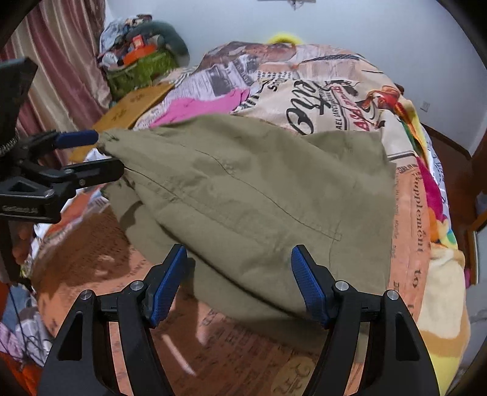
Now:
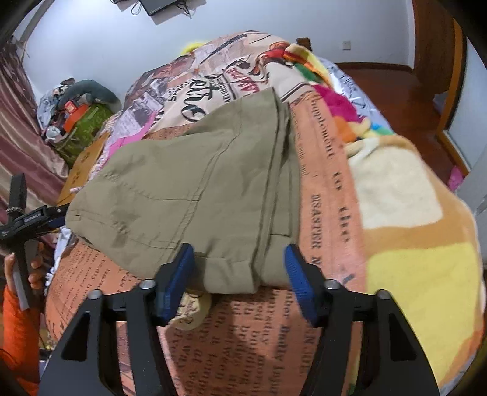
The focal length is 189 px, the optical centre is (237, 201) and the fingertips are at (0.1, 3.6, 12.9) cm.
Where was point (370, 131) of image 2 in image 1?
[446, 236]
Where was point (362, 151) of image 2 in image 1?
[441, 259]
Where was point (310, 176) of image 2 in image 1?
[397, 260]
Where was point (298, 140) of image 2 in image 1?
[396, 215]
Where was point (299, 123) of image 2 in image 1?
[399, 195]
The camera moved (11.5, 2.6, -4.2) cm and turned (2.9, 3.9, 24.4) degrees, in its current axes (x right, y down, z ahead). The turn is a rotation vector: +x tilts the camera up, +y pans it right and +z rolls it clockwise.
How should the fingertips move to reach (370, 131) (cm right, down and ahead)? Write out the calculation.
Same point in image 1: (446, 236)
Lens distortion: too large to triangulate
Depth ≈ 20.7 cm
Right of the camera ≈ 19.0 cm
Down from the camera ≈ -10.1 cm
Offset = (right, down, depth) - fingertips = (19.0, -10.1, 20.7) - (0.1, 3.6, 12.9) = (18.9, -13.7, 7.8) cm
If I closed now, would that point be between the fingertips? no
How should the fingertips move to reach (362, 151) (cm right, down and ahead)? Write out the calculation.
Same point in image 1: (441, 259)
Lens distortion: too large to triangulate
Depth ≈ 17.9 cm
Right of the camera ≈ 14.5 cm
Down from the camera ≈ -5.9 cm
Offset = (right, down, depth) - fingertips = (14.5, -5.9, 17.9) - (0.1, 3.6, 12.9) = (14.4, -9.5, 5.0) cm
If I closed now, would that point be between the fingertips? no
